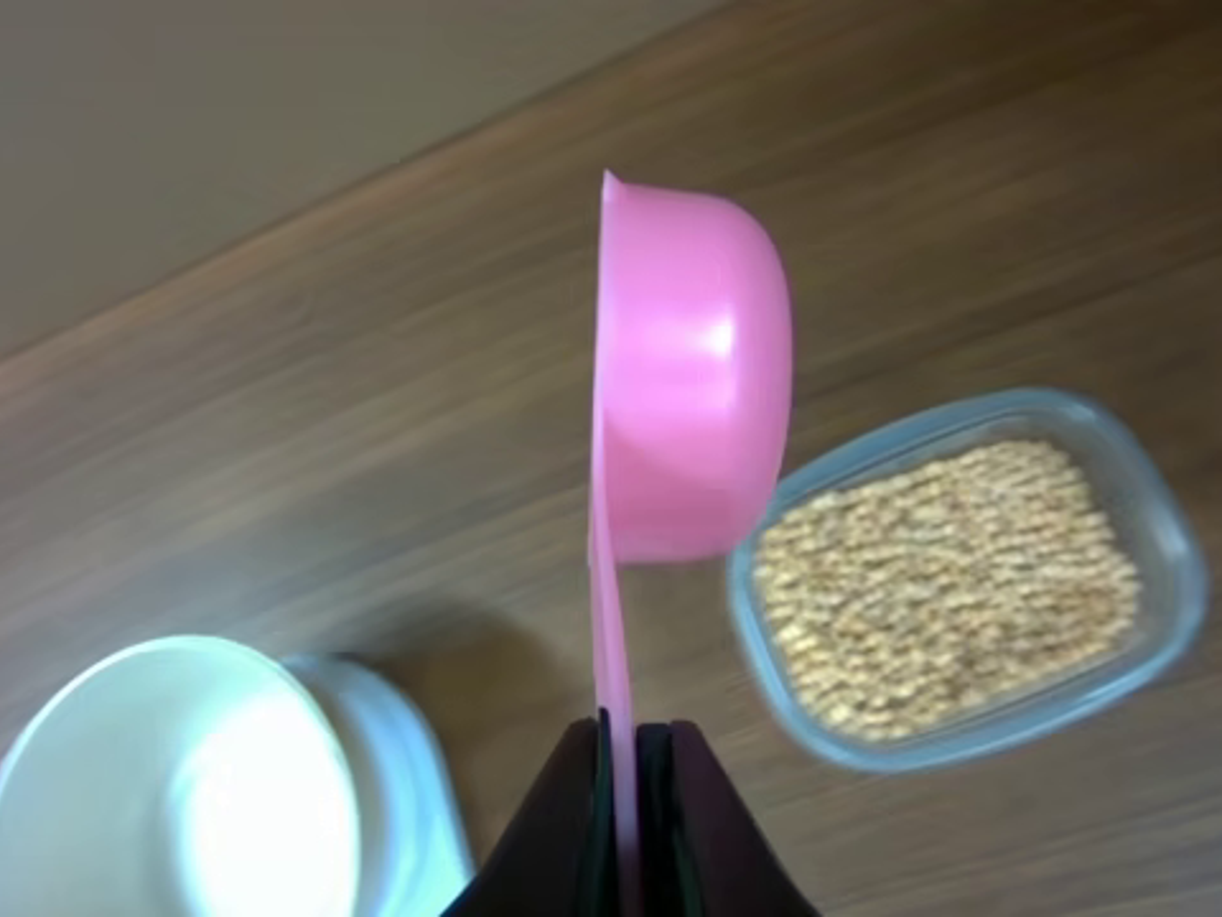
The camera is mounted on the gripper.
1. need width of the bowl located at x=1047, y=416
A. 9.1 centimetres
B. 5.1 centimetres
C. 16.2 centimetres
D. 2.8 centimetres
C
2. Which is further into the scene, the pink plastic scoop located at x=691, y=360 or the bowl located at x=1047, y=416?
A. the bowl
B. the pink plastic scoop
A
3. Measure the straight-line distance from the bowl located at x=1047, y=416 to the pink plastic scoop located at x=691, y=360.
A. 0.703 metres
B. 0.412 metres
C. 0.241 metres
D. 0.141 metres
C
